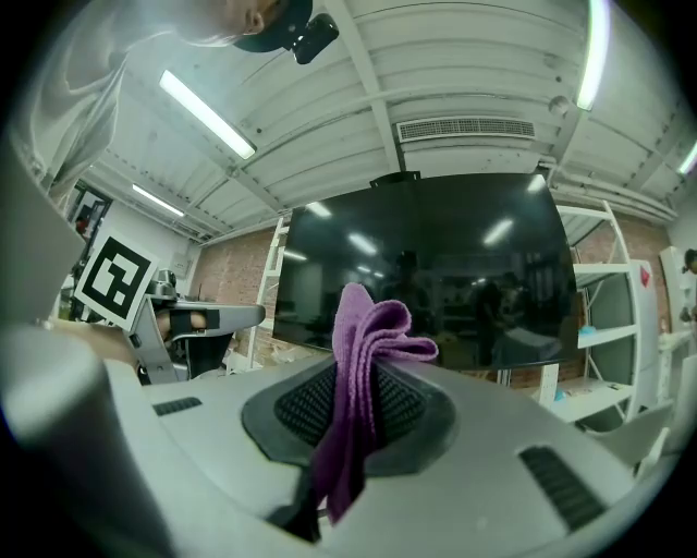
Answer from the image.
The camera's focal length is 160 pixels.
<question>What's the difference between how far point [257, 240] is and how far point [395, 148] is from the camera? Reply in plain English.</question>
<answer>Along the depth axis, point [257, 240] lies beyond point [395, 148] by 137.9 cm.</answer>
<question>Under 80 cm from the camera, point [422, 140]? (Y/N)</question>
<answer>N</answer>
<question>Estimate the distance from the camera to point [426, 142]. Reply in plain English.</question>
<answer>The distance from the camera to point [426, 142] comes out to 111.5 cm.</answer>
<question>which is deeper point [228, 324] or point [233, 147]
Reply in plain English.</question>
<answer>Of point [228, 324] and point [233, 147], the one farther from the camera is point [233, 147].</answer>
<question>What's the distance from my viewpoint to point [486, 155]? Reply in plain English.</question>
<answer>In camera coordinates, point [486, 155] has a depth of 104.0 cm.</answer>
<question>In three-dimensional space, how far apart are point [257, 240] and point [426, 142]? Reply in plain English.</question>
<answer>The distance separating point [257, 240] and point [426, 142] is roughly 283.9 cm.</answer>
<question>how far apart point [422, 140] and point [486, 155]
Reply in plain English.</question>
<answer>The distance of point [422, 140] from point [486, 155] is about 62.3 cm.</answer>
